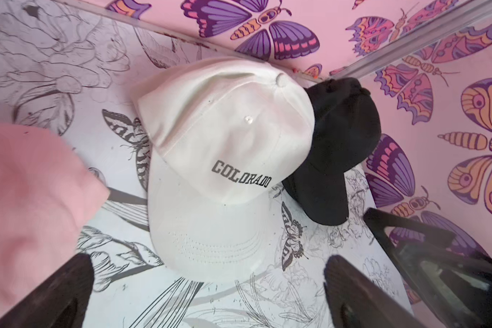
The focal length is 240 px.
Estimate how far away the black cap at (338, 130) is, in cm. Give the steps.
True size ≈ 21.8 cm
Edge pixels: (315, 221), (352, 78)
Size in pixels = sqrt((352 - 315)^2 + (221 - 78)^2) = 148 px
Distance = focal length * true size / size in pixels = 240 * 21.8 / 148 = 35.4 cm
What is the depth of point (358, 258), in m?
0.469
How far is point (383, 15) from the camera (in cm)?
48.5
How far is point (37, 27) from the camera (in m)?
0.245
